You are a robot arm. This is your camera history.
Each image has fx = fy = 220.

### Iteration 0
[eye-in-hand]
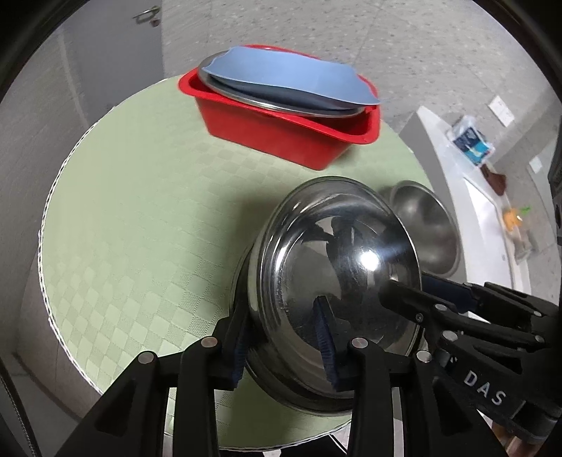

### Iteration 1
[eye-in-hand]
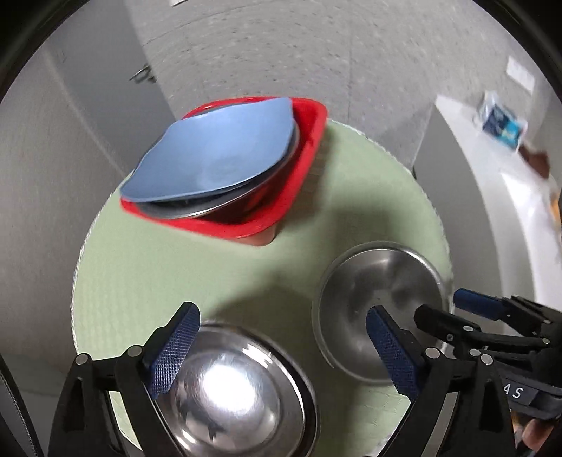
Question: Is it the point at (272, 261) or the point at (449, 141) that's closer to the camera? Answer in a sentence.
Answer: Of the point at (272, 261) and the point at (449, 141), the shallower in depth is the point at (272, 261).

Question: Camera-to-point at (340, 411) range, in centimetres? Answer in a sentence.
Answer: Looking through the camera, the point at (340, 411) is about 20.4 centimeters away.

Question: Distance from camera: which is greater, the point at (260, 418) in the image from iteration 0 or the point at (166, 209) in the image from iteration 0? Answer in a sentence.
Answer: Of the point at (260, 418) in the image from iteration 0 and the point at (166, 209) in the image from iteration 0, the camera is farther from the point at (166, 209) in the image from iteration 0.

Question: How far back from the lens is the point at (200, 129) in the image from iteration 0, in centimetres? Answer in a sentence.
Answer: The distance from the camera to the point at (200, 129) in the image from iteration 0 is 31.5 centimeters.

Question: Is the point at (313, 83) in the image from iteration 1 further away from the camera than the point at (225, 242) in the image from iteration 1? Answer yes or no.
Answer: yes

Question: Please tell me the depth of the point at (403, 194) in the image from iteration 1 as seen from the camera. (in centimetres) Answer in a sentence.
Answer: Measured from the camera, the point at (403, 194) in the image from iteration 1 is 32.0 centimeters away.

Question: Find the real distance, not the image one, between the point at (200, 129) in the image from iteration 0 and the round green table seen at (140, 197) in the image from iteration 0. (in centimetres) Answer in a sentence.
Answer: The point at (200, 129) in the image from iteration 0 and the round green table seen at (140, 197) in the image from iteration 0 sit about 14.6 centimeters from each other.

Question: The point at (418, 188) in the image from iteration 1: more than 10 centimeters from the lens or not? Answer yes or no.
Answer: yes

